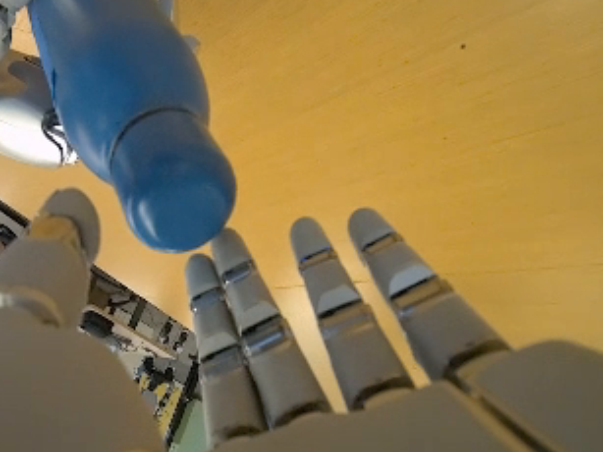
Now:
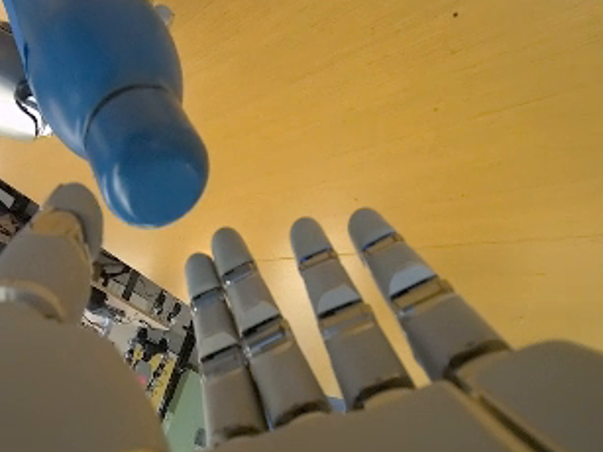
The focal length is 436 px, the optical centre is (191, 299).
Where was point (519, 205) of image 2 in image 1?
[531, 232]
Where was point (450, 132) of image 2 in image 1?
[460, 160]
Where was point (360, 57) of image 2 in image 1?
[369, 89]
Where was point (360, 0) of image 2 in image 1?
[369, 34]
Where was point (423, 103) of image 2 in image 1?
[432, 132]
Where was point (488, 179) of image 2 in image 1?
[498, 207]
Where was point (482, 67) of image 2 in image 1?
[490, 97]
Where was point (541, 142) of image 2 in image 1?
[551, 170]
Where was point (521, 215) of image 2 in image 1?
[533, 242]
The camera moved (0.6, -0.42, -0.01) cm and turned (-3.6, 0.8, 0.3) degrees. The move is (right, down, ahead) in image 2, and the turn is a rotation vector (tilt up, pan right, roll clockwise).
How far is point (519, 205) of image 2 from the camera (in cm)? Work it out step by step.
Match in image 1: (531, 232)
Lens distortion: small, but non-square pixels can throw off triangulation
Depth by eye ≈ 46.6 cm
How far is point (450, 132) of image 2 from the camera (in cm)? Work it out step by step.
Match in image 1: (460, 160)
Lens distortion: small, but non-square pixels can throw off triangulation
Depth by eye ≈ 42.1 cm
